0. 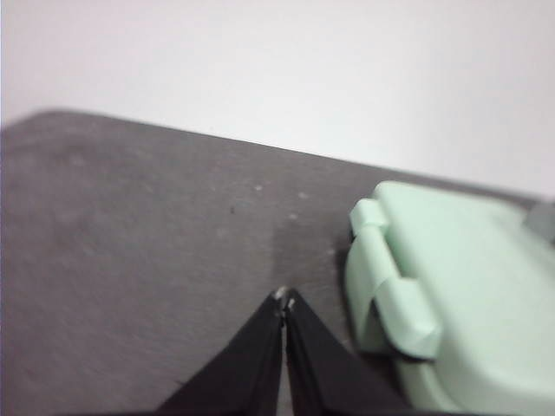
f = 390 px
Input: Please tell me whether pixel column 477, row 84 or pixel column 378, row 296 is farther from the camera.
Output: Pixel column 477, row 84.
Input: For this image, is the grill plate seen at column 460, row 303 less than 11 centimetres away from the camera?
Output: No.
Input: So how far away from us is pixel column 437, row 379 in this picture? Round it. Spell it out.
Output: Twenty-three centimetres.
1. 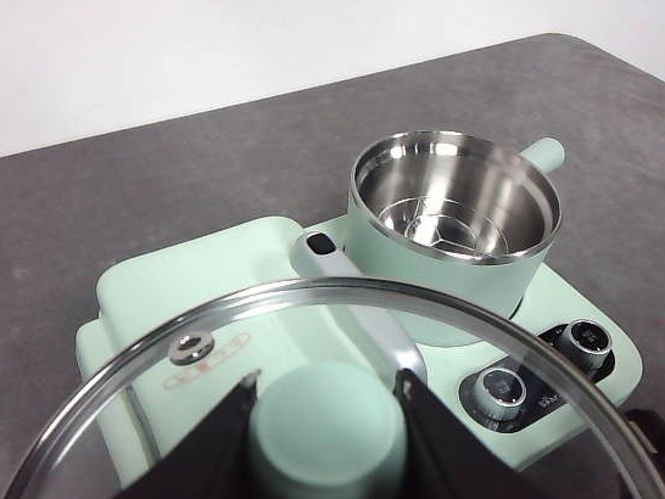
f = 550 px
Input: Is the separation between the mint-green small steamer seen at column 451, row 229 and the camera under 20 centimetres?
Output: No.
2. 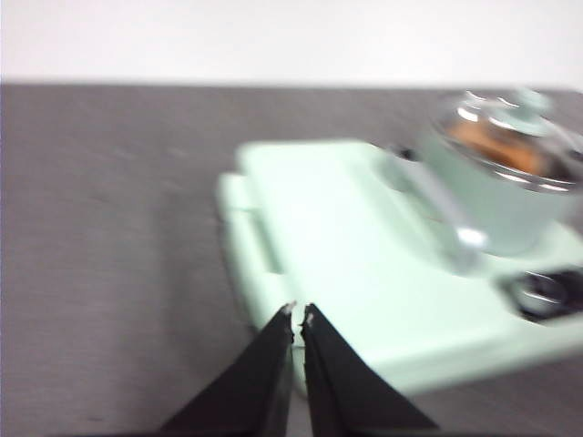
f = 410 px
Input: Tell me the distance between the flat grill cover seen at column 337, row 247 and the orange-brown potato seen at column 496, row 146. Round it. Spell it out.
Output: Twenty centimetres.
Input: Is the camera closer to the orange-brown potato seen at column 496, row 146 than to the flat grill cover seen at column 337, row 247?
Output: No.
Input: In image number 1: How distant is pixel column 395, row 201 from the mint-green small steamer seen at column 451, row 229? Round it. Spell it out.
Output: Six centimetres.
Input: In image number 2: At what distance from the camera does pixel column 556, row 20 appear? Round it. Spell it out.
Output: Eighty-three centimetres.
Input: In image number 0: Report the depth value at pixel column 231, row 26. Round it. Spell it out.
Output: Sixty-four centimetres.
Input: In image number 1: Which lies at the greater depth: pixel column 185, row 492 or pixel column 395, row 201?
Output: Pixel column 395, row 201.
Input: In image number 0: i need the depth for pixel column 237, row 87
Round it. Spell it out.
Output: Sixty-eight centimetres.
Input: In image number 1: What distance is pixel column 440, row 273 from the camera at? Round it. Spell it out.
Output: Thirty-eight centimetres.
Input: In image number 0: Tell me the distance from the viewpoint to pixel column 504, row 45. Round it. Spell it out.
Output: Sixty-six centimetres.
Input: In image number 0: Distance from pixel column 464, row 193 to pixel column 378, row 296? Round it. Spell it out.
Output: Fifty centimetres.
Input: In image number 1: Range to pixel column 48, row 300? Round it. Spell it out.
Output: Forty-nine centimetres.
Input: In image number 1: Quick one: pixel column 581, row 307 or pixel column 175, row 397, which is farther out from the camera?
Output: Pixel column 581, row 307.
